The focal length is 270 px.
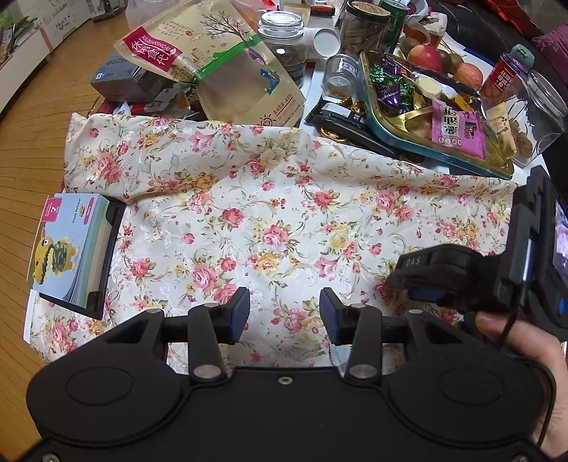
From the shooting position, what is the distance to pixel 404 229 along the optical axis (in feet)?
1.015

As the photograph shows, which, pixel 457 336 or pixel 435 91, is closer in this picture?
pixel 457 336

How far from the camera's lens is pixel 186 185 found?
290 mm

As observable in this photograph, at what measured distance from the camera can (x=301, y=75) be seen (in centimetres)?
36.3

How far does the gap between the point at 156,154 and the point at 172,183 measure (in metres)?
0.039

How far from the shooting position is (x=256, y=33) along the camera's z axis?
0.297 meters

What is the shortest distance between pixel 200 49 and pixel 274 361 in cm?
34.8

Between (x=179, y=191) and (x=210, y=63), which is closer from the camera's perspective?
(x=210, y=63)

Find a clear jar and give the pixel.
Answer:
[543,117]

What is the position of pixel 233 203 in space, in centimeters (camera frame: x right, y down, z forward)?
(-6.3, -3.4, 30.7)

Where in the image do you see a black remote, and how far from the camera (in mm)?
(348, 124), 323 mm

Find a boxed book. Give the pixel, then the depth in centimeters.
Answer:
[71, 249], 22.9 centimeters

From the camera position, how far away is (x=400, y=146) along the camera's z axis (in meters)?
0.306

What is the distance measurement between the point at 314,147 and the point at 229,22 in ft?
0.700

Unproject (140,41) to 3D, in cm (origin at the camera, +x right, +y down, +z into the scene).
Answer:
(-16.6, -21.7, 20.9)

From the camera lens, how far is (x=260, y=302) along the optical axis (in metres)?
0.268

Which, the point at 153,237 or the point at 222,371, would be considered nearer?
the point at 222,371

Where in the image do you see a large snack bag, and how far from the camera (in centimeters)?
(220, 64), 25.1 centimeters

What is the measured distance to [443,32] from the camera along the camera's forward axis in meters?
0.424

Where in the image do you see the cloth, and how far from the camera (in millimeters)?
(266, 213), 304 millimeters

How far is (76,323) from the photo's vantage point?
0.770ft

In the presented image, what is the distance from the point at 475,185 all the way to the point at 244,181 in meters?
0.318
